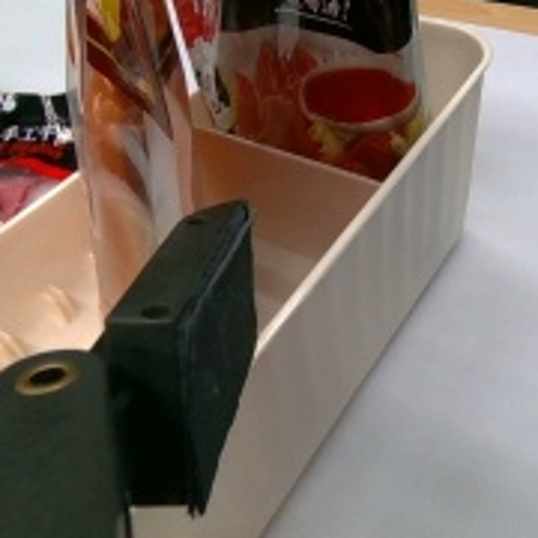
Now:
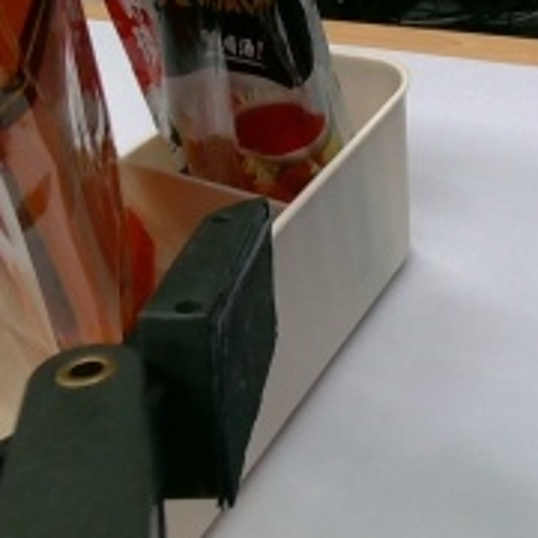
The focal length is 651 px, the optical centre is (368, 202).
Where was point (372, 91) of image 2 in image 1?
[445, 61]
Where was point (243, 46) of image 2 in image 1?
[327, 4]
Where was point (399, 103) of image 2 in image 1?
[479, 78]
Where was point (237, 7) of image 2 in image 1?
out of view
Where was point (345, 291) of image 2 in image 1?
[412, 269]
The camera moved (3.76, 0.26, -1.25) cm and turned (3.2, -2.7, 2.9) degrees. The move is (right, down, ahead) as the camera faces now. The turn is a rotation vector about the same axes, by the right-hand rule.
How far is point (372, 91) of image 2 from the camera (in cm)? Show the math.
In image 1: (445, 61)
Lens distortion: small
Without the rotation = (445, 61) rotated by (-3.2, 2.7, -2.9) degrees = (469, 93)
Shift in x = 469 - 372 = 97 px
Pixels from centre = 469 - 368 = 101 px
Depth = (focal length * move right - pixels from centre * move ahead) / shift = (651 * 3.76 - 101 * (-1.25)) / 97 = (2447.76 - (-126.25)) / 97 = 2574.01 / 97 = 26.5 cm
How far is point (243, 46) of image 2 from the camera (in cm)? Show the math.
In image 1: (327, 4)
Lens distortion: small
Without the rotation = (327, 4) rotated by (-3.2, 2.7, -2.9) degrees = (349, 45)
Shift in x = 349 - 243 = 106 px
Pixels from centre = 349 - 368 = -19 px
Depth = (focal length * move right - pixels from centre * move ahead) / shift = (651 * 3.76 - (-19) * (-1.25)) / 106 = (2447.76 - 23.75) / 106 = 2424.01 / 106 = 22.9 cm
